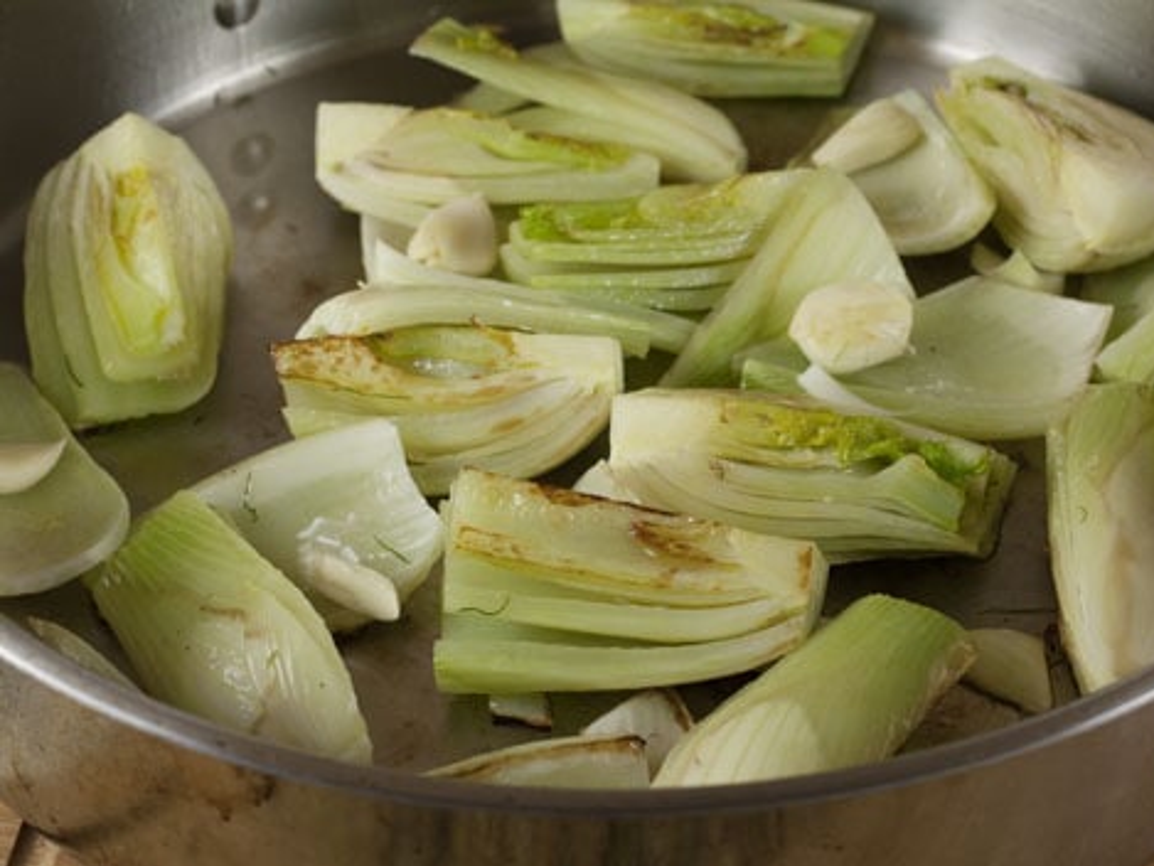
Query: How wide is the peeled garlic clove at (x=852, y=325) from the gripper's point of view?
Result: 0.017 m.
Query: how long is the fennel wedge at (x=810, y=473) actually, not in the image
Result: 0.079 m.
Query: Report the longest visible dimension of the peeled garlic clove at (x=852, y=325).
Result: 0.025 m.
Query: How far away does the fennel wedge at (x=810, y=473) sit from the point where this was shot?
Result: 0.641 m.
